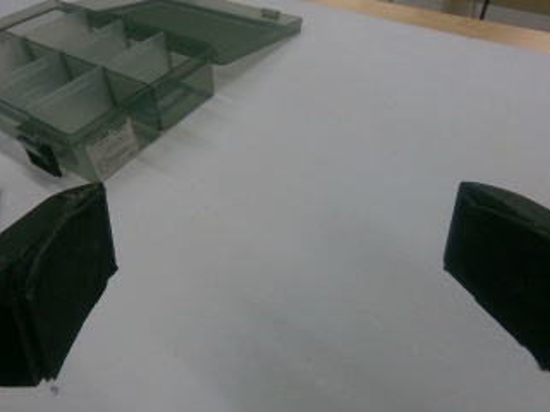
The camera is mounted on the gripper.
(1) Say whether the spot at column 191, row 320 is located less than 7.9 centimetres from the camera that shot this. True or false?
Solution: false
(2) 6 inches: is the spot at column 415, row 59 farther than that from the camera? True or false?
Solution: true
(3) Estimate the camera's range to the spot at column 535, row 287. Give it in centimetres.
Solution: around 7.4 centimetres
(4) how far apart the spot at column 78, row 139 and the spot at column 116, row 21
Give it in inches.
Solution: around 6.0 inches
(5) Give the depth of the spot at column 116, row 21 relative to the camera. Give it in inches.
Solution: around 11.9 inches
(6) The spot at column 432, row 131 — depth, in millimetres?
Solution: around 270 millimetres
